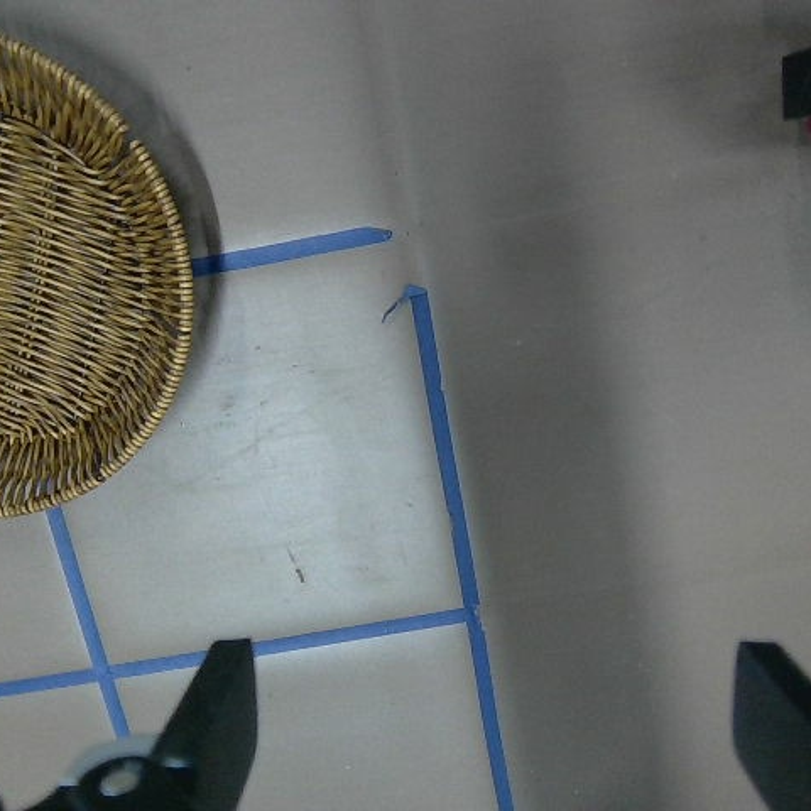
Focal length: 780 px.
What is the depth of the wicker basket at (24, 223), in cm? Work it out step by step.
Physical span ≈ 23.5 cm
Edges: (30, 49), (30, 511)
Apparent span = 511 - 49 = 462 px
Distance = focal length · physical span / apparent span = 780 · 23.5 / 462 = 39.7 cm
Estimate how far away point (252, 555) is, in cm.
47.2
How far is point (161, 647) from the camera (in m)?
0.486
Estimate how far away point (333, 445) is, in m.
0.457
